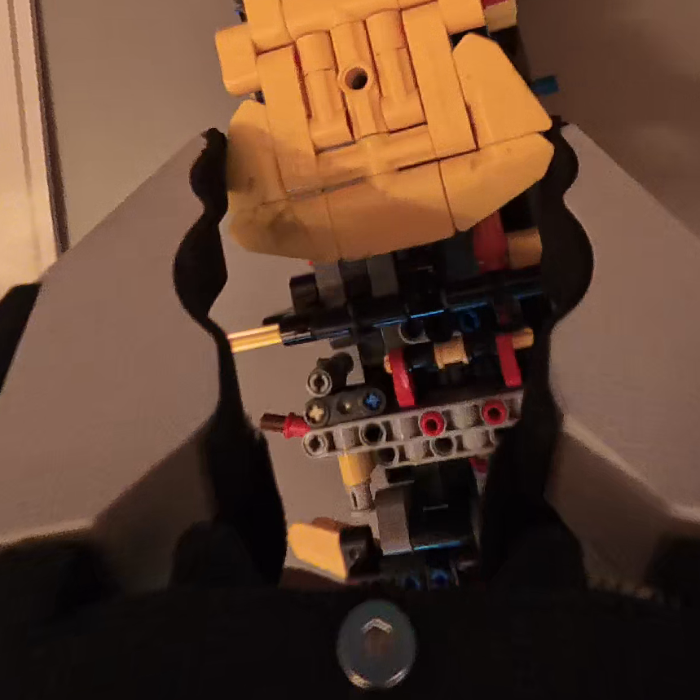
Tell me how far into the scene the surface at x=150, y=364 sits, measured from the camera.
8 cm
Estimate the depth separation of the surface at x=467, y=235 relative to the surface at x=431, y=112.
4 cm
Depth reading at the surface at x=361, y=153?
13 cm
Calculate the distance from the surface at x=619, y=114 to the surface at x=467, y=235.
8 cm
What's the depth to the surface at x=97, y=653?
6 cm
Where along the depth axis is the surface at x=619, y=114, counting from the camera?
19 cm
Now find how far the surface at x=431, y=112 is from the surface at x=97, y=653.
10 cm
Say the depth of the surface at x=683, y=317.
8 cm
